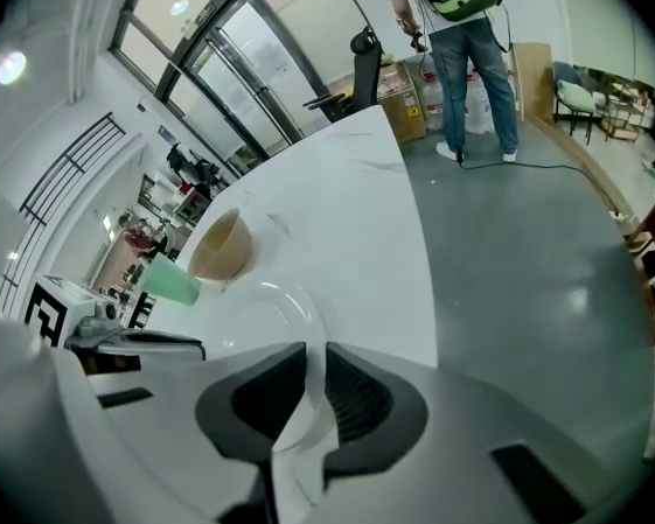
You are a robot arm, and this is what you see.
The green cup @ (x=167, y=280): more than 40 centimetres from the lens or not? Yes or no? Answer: no
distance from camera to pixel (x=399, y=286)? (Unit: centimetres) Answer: 11.9 centimetres
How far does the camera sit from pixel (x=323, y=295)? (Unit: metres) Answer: 0.146 metres
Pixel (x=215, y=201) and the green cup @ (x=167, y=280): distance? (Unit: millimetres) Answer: 517 millimetres
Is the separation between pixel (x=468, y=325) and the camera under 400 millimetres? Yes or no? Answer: no
